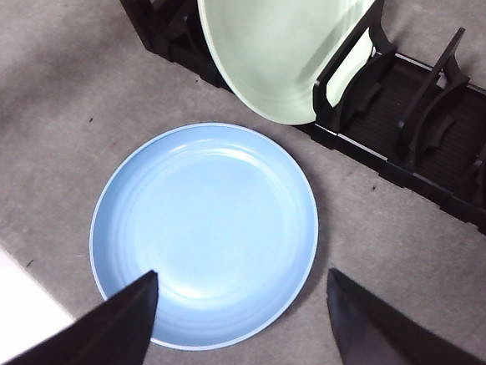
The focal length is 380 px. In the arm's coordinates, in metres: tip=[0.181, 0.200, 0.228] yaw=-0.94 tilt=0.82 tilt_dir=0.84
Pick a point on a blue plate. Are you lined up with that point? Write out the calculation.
Blue plate: pixel (205, 230)
Where the gripper would land, going straight down: (291, 330)
Gap right in the picture: about -0.073 m
Gap up in the picture: about 0.084 m
Picture right, in the arm's axes = (cos(yaw), sin(yaw)) = (cos(-0.94), sin(-0.94)) = (0.590, -0.808)
Picture up, in the arm's axes = (-sin(yaw), cos(yaw)) = (0.808, 0.590)
Move = gap right * picture right + gap up * picture up = -0.073 * (0.590, -0.808) + 0.084 * (0.808, 0.590) = (0.025, 0.109) m
Goal = tip + move = (0.181, 0.200) + (0.025, 0.109) = (0.206, 0.309) m
Distance to move = sqrt(0.025^2 + 0.109^2) = 0.112 m
Lined up (within 0.02 m)? 0.112 >= 0.02, so no
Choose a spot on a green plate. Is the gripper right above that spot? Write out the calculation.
Green plate: pixel (277, 51)
Where the gripper would land, going straight down: (291, 330)
Gap right in the picture: about 0.003 m
Gap up in the picture: about 0.227 m
Picture right, in the arm's axes = (cos(yaw), sin(yaw)) = (cos(-0.94), sin(-0.94)) = (0.590, -0.808)
Picture up, in the arm's axes = (-sin(yaw), cos(yaw)) = (0.808, 0.590)
Move = gap right * picture right + gap up * picture up = 0.003 * (0.590, -0.808) + 0.227 * (0.808, 0.590) = (0.185, 0.132) m
Goal = tip + move = (0.181, 0.200) + (0.185, 0.132) = (0.366, 0.332) m
Distance to move = sqrt(0.185^2 + 0.132^2) = 0.227 m
Lined up (within 0.02 m)? 0.227 >= 0.02, so no
